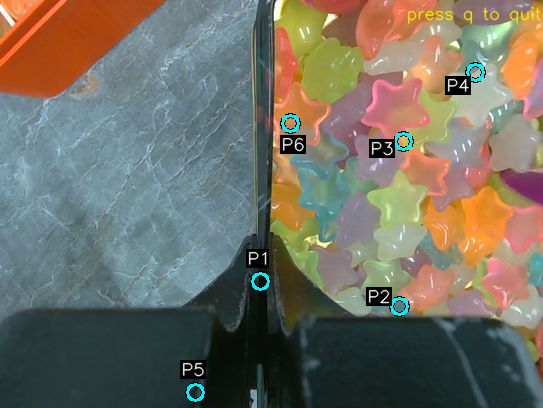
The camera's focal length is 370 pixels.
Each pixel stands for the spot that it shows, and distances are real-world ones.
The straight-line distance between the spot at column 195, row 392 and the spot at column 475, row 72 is 16.2 centimeters.
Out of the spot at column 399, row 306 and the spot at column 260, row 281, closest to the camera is the spot at column 260, row 281.
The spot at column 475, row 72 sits 14.8 centimeters from the camera.
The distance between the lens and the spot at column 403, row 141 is 15.3 centimeters.
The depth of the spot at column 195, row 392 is 3.3 centimeters.
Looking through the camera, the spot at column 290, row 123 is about 15.0 centimeters away.
